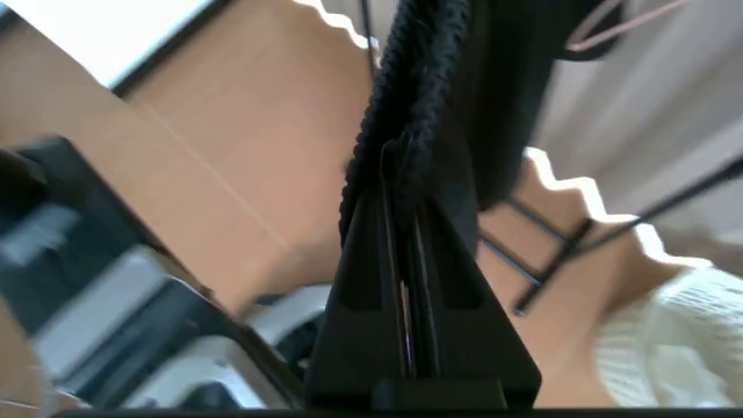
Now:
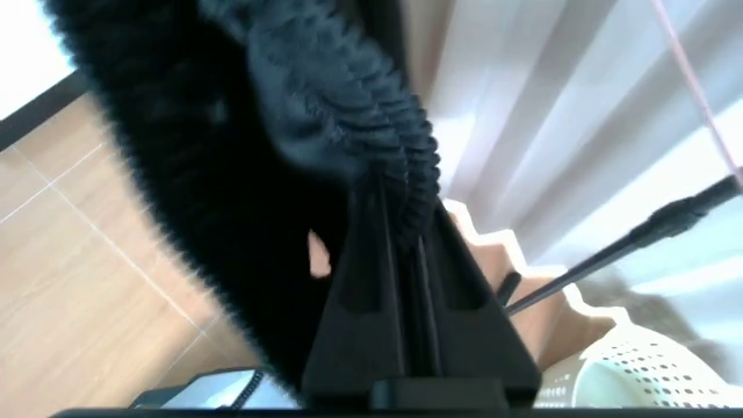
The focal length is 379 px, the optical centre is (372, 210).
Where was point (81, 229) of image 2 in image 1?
[194, 164]
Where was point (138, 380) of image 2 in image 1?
[247, 290]
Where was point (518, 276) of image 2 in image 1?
[591, 222]
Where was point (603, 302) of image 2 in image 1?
[680, 249]
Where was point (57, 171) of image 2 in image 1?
[170, 113]
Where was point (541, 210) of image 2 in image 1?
[625, 156]
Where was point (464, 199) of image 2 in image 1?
[545, 147]
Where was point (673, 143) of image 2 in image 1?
out of view
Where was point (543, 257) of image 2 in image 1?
[624, 201]
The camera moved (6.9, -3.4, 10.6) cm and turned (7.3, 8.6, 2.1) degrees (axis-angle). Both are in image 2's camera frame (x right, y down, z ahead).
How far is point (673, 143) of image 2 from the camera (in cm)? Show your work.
In image 1: out of view, so can't triangulate
Depth ≈ 60.3 cm
